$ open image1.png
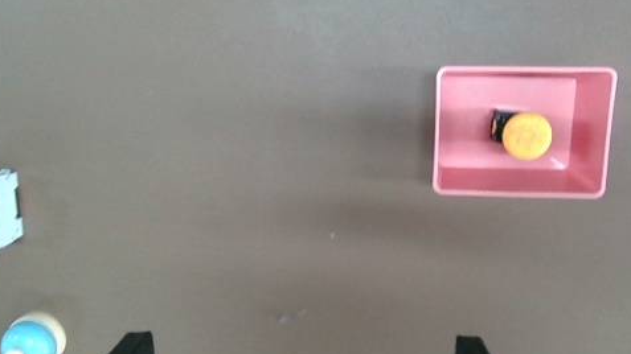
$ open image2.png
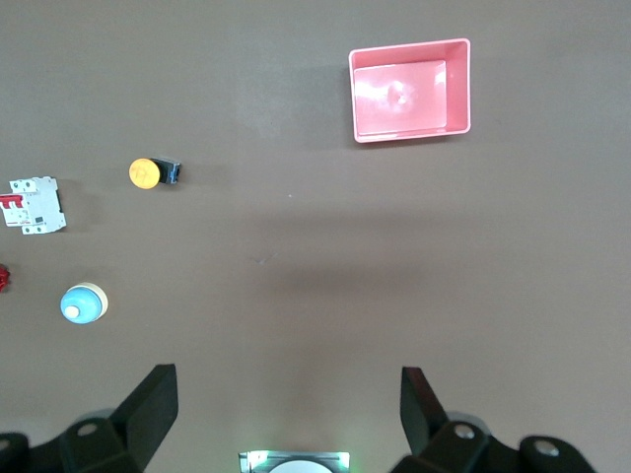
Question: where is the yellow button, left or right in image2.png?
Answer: left

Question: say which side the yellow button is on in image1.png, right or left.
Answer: right

